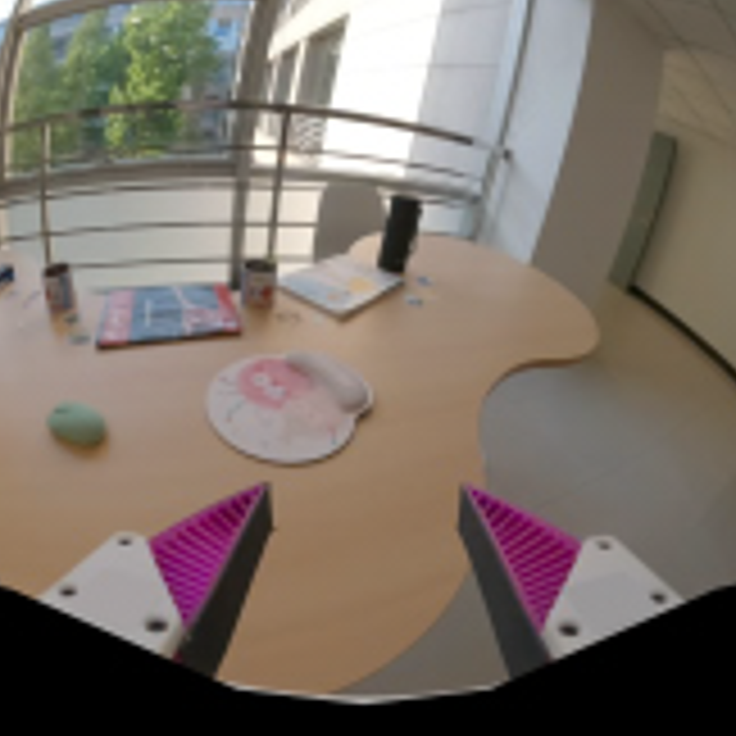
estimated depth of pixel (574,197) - 199 centimetres.
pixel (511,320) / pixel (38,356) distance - 105 centimetres.
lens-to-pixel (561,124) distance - 174 centimetres.
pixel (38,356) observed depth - 51 centimetres.
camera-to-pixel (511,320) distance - 96 centimetres.
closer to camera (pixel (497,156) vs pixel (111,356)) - Pixel (111,356).
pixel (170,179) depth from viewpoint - 168 centimetres.
